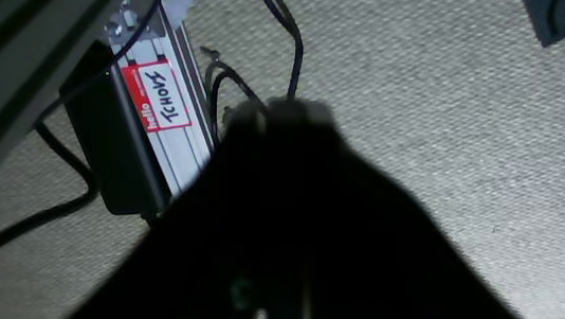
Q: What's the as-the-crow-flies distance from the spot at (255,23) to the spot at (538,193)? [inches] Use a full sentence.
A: Measured point to point, the spot at (255,23) and the spot at (538,193) are 15.4 in apart.
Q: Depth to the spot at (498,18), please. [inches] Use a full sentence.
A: The spot at (498,18) lies at roughly 22.7 in from the camera.
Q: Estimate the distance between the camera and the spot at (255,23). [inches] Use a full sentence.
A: The distance from the camera to the spot at (255,23) is 23.0 in.
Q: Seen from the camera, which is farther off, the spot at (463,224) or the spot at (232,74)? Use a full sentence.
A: Given the spot at (463,224) and the spot at (232,74), the farther one from the lens is the spot at (463,224).
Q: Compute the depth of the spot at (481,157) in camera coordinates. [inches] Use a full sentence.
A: The distance from the camera to the spot at (481,157) comes out to 26.1 in.
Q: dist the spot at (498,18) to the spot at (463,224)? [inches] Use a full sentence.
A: As the crow flies, the spot at (498,18) to the spot at (463,224) is 10.2 in.
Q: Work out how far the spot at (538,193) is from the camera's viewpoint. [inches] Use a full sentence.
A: The photo places the spot at (538,193) at a depth of 27.0 in.
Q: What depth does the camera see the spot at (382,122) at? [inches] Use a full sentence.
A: The camera sees the spot at (382,122) at a depth of 25.2 in.
